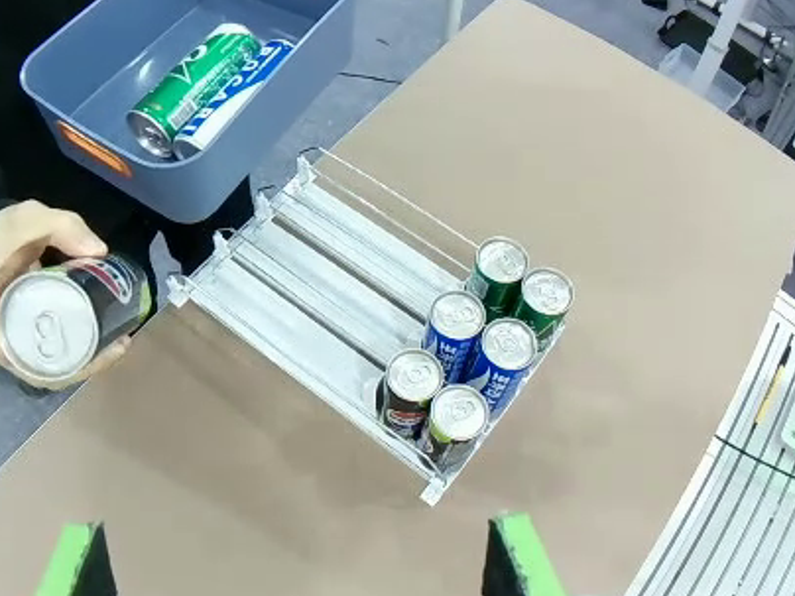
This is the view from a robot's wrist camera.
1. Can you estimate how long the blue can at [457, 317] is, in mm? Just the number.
70
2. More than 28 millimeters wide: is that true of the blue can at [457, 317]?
yes
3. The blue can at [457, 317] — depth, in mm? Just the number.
629
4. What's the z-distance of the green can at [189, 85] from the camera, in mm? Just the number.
560
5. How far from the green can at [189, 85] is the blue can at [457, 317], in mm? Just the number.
310
